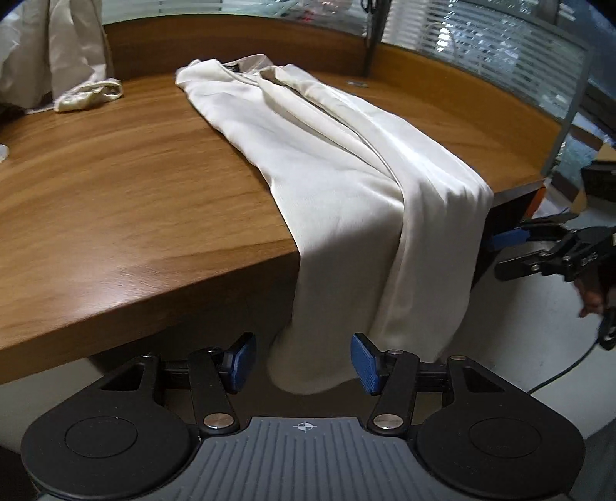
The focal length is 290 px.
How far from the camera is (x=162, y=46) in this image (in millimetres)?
354

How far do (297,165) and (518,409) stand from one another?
136mm

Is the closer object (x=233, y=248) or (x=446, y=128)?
(x=233, y=248)

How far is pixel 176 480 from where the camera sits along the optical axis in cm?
3.5

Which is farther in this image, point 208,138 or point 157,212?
point 208,138

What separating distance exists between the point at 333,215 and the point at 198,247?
0.06m

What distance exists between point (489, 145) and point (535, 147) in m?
0.13

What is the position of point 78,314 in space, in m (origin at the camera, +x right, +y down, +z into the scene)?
(-0.075, 0.016, 0.070)

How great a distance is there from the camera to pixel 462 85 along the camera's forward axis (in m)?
0.45

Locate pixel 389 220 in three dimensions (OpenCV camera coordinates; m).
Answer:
(0.037, -0.021, 0.128)

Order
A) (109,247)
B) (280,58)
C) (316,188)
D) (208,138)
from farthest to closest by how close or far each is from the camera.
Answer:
(280,58)
(208,138)
(316,188)
(109,247)

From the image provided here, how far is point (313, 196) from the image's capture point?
125 millimetres

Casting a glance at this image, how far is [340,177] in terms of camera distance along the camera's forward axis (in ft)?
0.44

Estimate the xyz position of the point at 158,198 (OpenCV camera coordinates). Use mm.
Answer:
(-71, -31, 119)

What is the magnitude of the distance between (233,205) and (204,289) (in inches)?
1.81

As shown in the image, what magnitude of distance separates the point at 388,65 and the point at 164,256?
28.95 inches

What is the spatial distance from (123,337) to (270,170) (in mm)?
99

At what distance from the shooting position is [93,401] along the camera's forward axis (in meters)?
0.05

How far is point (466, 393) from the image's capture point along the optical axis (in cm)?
6.1

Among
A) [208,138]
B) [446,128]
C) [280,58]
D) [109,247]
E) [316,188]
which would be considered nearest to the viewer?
[109,247]

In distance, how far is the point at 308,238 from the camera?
0.11m

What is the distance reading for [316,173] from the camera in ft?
0.44
